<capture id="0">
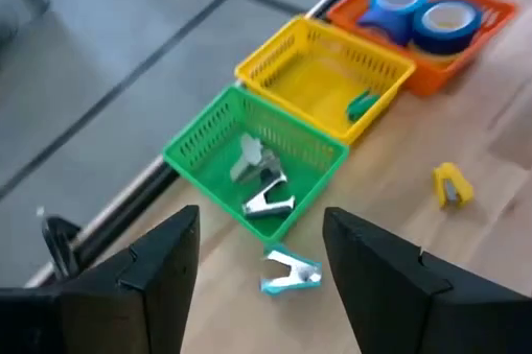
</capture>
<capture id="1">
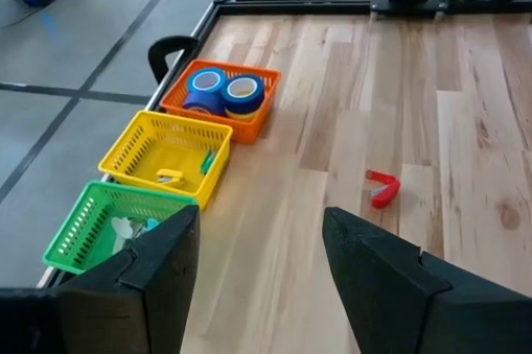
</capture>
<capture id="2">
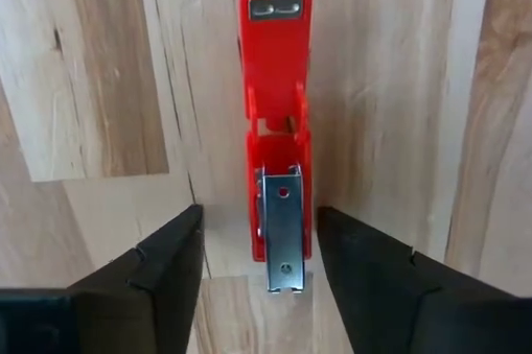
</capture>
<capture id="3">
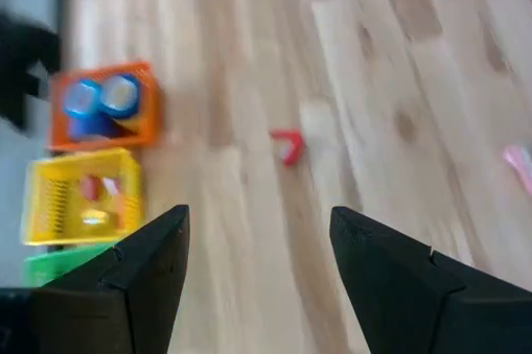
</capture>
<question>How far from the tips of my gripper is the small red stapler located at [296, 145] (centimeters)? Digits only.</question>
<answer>29.6</answer>
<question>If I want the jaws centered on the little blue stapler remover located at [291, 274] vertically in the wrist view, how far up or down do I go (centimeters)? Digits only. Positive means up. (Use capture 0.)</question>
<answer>-13.7</answer>
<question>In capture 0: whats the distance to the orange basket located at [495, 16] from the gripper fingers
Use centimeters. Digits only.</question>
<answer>38.9</answer>
